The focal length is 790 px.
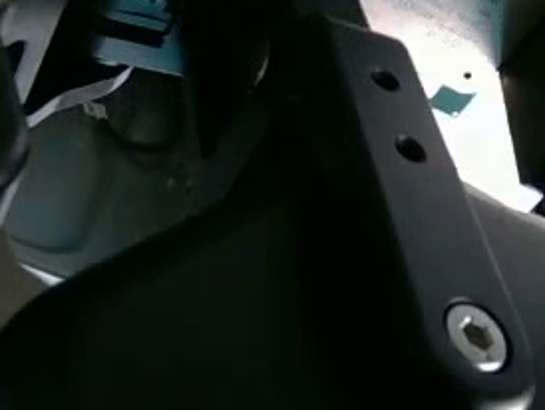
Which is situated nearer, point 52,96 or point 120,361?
point 120,361

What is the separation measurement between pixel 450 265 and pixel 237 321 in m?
0.020

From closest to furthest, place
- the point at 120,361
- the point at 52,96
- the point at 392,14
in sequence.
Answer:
the point at 120,361, the point at 52,96, the point at 392,14

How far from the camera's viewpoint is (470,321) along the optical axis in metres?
0.069

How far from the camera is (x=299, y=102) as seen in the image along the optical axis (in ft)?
0.297

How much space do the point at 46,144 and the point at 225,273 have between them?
0.310m

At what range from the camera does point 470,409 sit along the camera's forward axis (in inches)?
2.49

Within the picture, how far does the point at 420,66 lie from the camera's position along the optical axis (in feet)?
0.509

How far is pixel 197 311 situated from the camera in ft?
0.227

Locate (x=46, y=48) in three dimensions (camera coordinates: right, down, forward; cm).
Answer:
(-2.9, -2.1, 10.6)

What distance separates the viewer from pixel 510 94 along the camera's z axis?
0.150m

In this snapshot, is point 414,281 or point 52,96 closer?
point 414,281

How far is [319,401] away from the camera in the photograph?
68mm

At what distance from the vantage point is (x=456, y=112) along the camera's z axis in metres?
0.163

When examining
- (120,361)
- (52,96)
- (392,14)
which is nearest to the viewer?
(120,361)

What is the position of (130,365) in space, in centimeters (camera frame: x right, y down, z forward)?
(-1.0, 1.2, 6.4)

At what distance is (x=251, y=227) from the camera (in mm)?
78

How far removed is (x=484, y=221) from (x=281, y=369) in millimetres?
33

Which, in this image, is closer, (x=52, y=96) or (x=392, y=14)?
(x=52, y=96)

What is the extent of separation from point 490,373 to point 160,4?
0.223ft

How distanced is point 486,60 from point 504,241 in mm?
75

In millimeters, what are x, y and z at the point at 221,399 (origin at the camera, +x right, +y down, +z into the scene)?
(-4, 15, 65)
